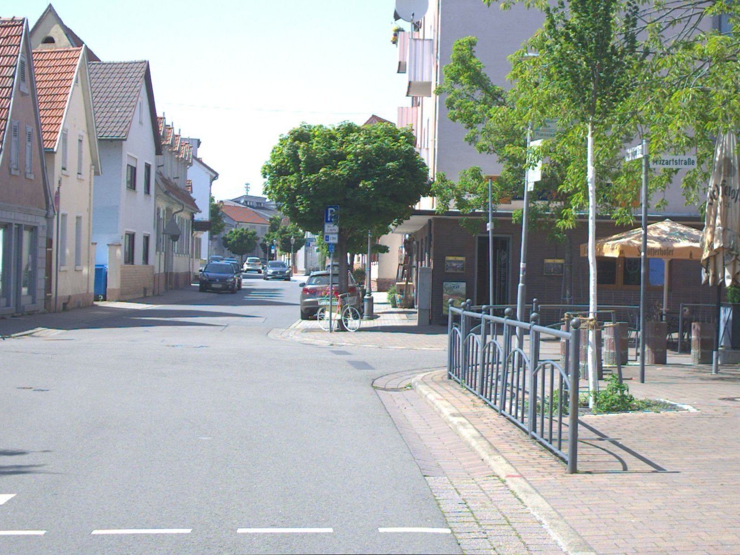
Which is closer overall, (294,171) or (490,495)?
(490,495)

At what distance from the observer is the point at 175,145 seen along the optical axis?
6576 cm

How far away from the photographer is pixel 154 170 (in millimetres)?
61414

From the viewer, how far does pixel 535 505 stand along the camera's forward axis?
31.3ft

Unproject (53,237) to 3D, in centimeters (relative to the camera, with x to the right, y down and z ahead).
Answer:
(-865, -110, 4330)

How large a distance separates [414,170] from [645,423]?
23542mm

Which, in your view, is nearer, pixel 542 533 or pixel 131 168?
pixel 542 533

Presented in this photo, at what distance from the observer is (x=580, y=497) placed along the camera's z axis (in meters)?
9.85

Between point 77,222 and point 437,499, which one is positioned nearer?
point 437,499

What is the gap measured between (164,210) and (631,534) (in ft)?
188

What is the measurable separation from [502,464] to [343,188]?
85.3 ft

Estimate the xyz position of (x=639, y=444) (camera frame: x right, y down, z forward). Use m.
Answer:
(2.13, 1.31, 12.53)

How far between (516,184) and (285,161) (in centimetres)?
704

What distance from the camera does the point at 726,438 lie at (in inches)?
509

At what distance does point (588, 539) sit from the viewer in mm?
8371

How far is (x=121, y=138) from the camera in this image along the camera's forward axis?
57.2m

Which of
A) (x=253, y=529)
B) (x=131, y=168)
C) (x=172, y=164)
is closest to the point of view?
(x=253, y=529)

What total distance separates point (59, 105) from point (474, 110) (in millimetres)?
12905

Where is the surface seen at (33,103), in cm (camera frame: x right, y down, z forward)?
(-857, -439, 4029)

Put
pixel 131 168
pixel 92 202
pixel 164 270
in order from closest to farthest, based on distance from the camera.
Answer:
pixel 92 202, pixel 131 168, pixel 164 270

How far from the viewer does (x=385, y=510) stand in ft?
30.6

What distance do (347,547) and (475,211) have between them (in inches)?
1123

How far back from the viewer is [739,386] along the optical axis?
18.8 metres
